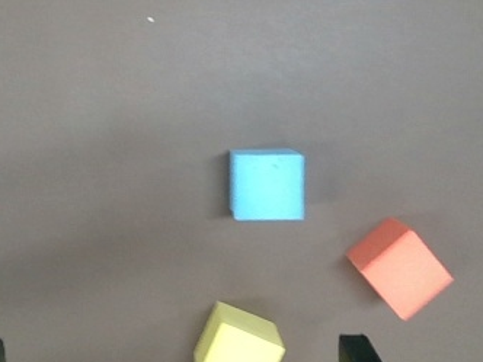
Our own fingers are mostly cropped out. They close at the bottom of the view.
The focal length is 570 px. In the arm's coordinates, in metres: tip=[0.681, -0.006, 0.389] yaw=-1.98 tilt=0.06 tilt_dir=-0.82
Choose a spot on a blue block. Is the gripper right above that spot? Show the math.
Blue block: pixel (266, 176)
Going straight down, the gripper lands at: (185, 179)
Offset right in the image ~ 0.073 m
Offset up in the image ~ 0.009 m
Image right, in the arm's axes = (cos(yaw), sin(yaw)) = (cos(-1.98), sin(-1.98)) = (-0.398, -0.917)
Image up, in the arm's axes = (-sin(yaw), cos(yaw)) = (0.917, -0.398)
Move = offset right * image right + offset up * image up = 0.073 * (-0.398, -0.917) + 0.009 * (0.917, -0.398) = (-0.021, -0.071) m
Target = tip + move = (0.681, -0.006) + (-0.021, -0.071) = (0.660, -0.077) m
Length of the move = sqrt((-0.021)**2 + (-0.071)**2) = 0.074 m
Lined up (within 0.02 m)? 0.074 >= 0.02, so no
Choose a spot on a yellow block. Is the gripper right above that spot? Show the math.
Yellow block: pixel (240, 346)
Going straight down, the gripper lands at: (185, 179)
Offset right in the image ~ 0.048 m
Offset up in the image ~ -0.147 m
Image right, in the arm's axes = (cos(yaw), sin(yaw)) = (cos(-1.98), sin(-1.98)) = (-0.398, -0.917)
Image up, in the arm's axes = (-sin(yaw), cos(yaw)) = (0.917, -0.398)
Move = offset right * image right + offset up * image up = 0.048 * (-0.398, -0.917) + (-0.147) * (0.917, -0.398) = (-0.154, 0.014) m
Target = tip + move = (0.681, -0.006) + (-0.154, 0.014) = (0.527, 0.008) m
Length of the move = sqrt((-0.154)**2 + 0.014**2) = 0.155 m
Lined up (within 0.02 m)? 0.155 >= 0.02, so no
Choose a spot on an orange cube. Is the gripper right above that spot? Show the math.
Orange cube: pixel (392, 256)
Going straight down, the gripper lands at: (185, 179)
Offset right in the image ~ 0.190 m
Offset up in the image ~ -0.069 m
Image right, in the arm's axes = (cos(yaw), sin(yaw)) = (cos(-1.98), sin(-1.98)) = (-0.398, -0.917)
Image up, in the arm's axes = (-sin(yaw), cos(yaw)) = (0.917, -0.398)
Move = offset right * image right + offset up * image up = 0.190 * (-0.398, -0.917) + (-0.069) * (0.917, -0.398) = (-0.139, -0.147) m
Target = tip + move = (0.681, -0.006) + (-0.139, -0.147) = (0.542, -0.153) m
Length of the move = sqrt((-0.139)**2 + (-0.147)**2) = 0.202 m
Lined up (within 0.02 m)? 0.202 >= 0.02, so no
